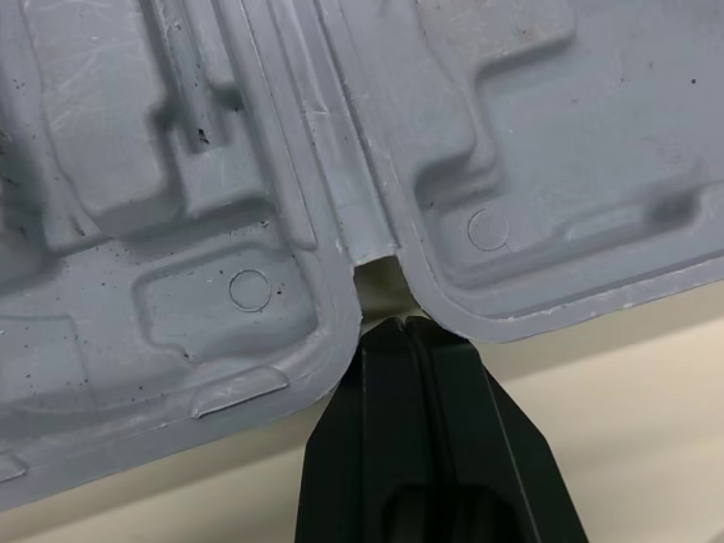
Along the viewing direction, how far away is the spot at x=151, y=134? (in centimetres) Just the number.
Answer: 8.7
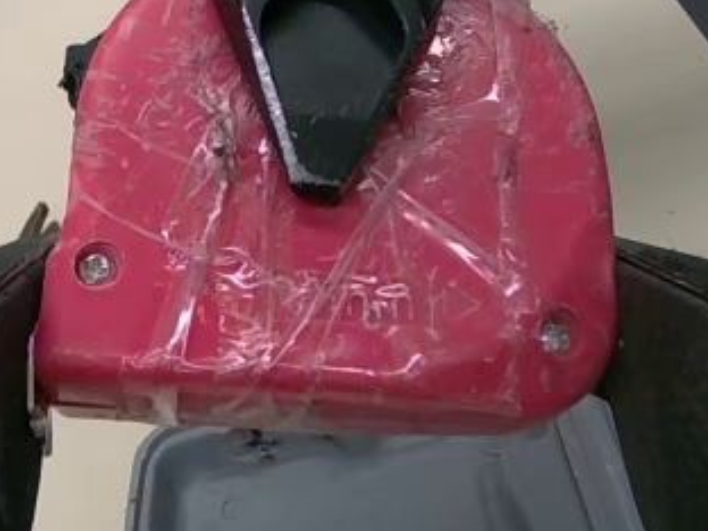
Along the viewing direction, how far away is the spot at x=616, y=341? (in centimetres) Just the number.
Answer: 9.4
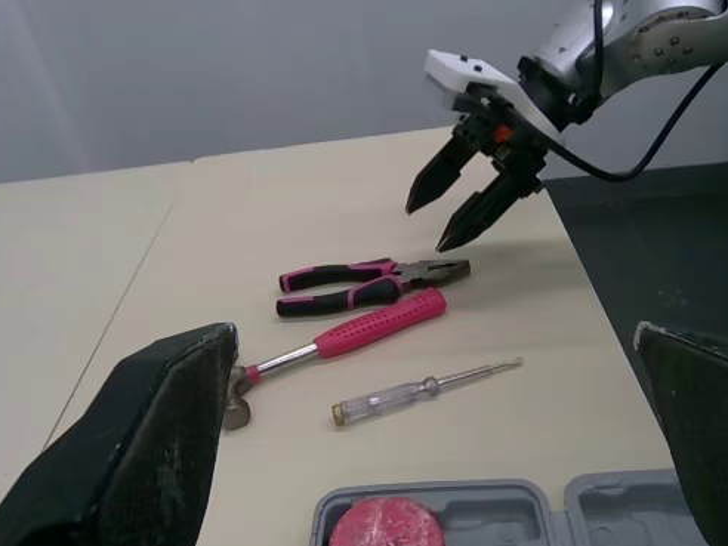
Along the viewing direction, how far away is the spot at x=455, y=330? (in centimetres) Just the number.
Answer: 41.5
